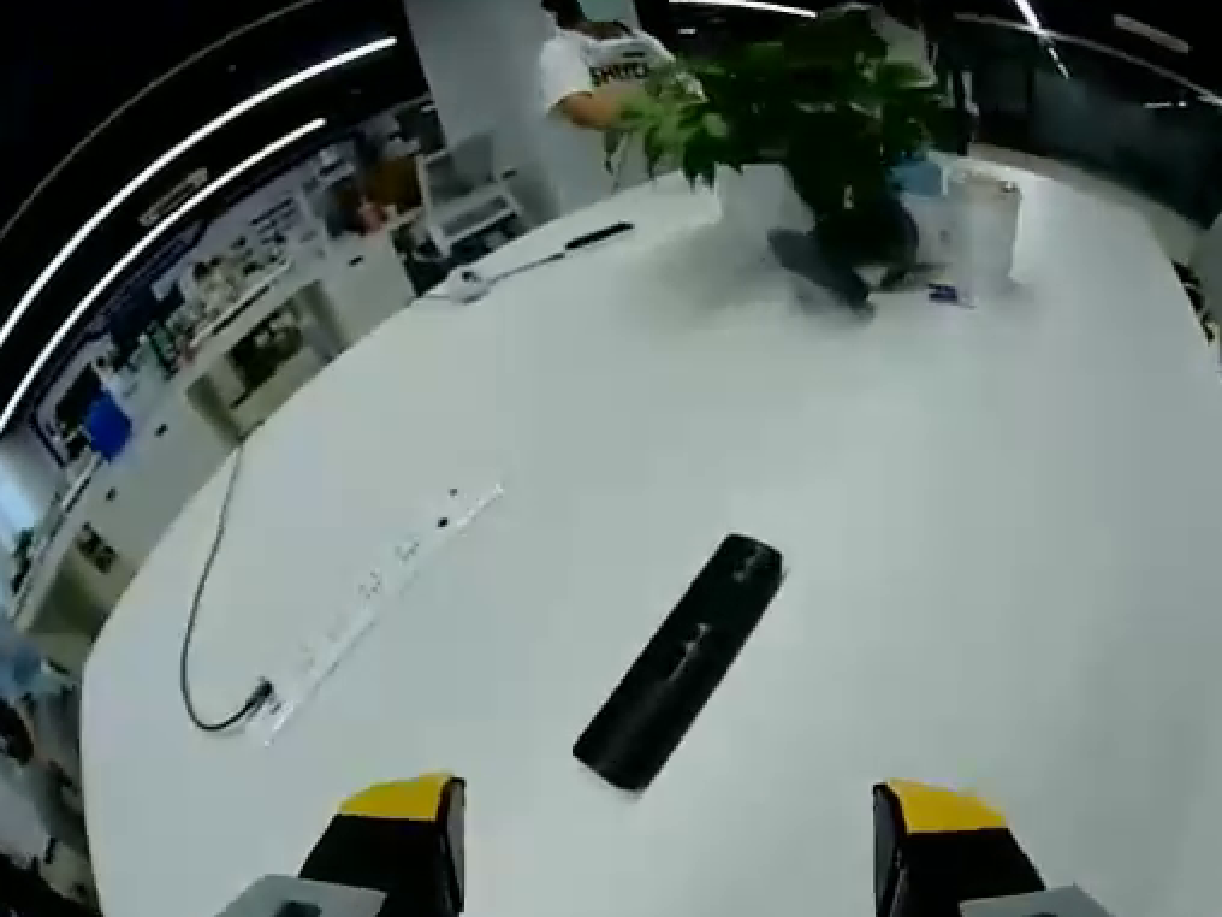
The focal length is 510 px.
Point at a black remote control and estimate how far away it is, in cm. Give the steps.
Pixel: (679, 658)
Endpoints: (653, 638), (717, 685)
Size in the image = √((717 - 653)² + (685 - 638)²) = 79 px
Real size ≈ 4.0 cm
Depth = focal length × real size / size in the image = 510 × 4.0 / 79 = 25.8 cm
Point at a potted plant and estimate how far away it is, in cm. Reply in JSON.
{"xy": [809, 116], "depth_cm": 36.1}
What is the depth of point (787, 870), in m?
0.185
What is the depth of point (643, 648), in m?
0.269
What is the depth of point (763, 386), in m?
0.391
